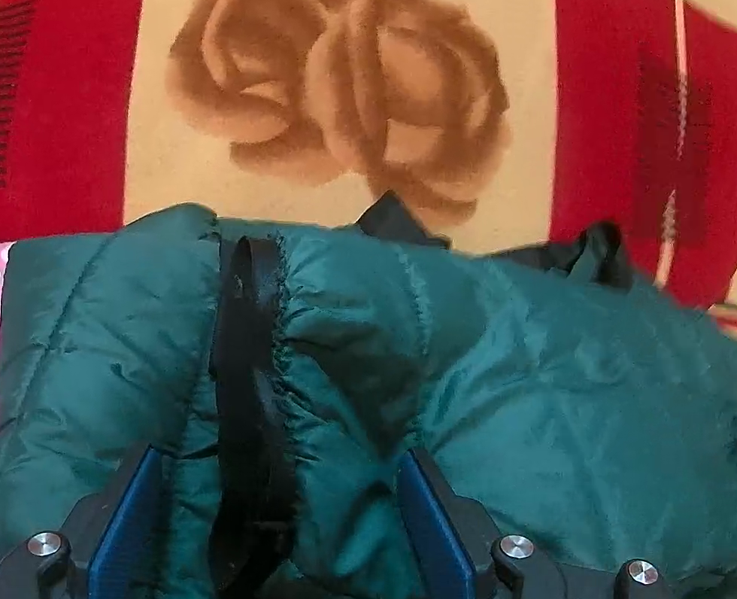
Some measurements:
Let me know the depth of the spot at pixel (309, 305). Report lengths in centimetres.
around 11.9 centimetres
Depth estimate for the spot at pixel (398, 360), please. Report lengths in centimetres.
around 13.0 centimetres
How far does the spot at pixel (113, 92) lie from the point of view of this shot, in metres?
around 0.224 metres
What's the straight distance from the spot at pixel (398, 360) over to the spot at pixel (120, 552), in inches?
around 3.4 inches
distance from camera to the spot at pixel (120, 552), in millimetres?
around 69 millimetres
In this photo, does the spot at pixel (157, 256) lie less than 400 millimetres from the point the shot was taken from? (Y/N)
Y
